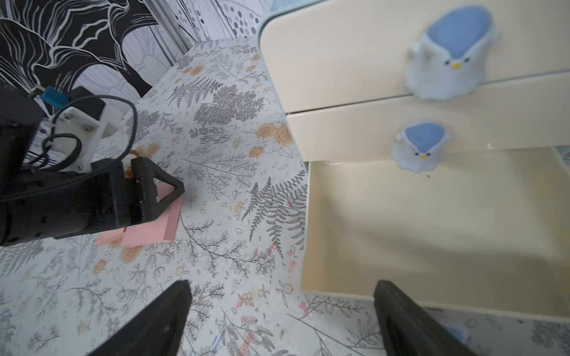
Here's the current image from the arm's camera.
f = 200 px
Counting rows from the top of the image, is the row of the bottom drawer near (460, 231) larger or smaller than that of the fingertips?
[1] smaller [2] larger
1
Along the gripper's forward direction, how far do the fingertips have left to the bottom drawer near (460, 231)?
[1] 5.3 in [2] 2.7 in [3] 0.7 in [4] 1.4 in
2
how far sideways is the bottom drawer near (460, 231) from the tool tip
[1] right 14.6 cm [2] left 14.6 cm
1
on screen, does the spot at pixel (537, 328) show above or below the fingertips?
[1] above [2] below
2
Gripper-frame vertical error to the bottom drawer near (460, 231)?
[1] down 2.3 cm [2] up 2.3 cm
1
